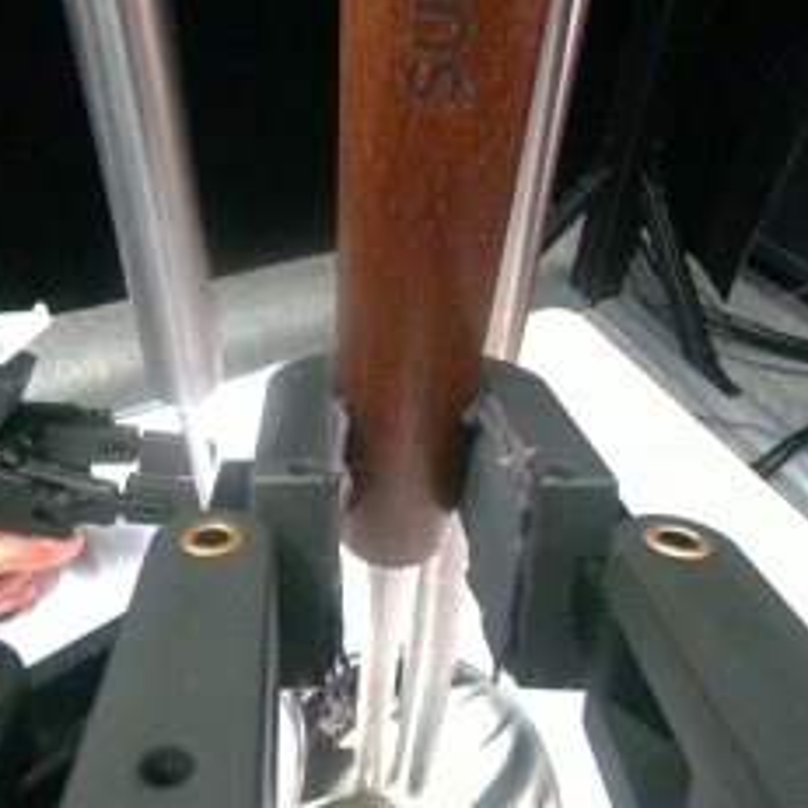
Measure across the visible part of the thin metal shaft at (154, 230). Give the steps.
Physical size ≈ 1.5 cm
Edges: (120, 238), (202, 220)
Apparent size = sqrt((202 - 120)^2 + (238 - 220)^2) = 84 px
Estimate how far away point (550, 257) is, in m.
1.731
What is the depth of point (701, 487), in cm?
49.0
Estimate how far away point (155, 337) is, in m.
0.147
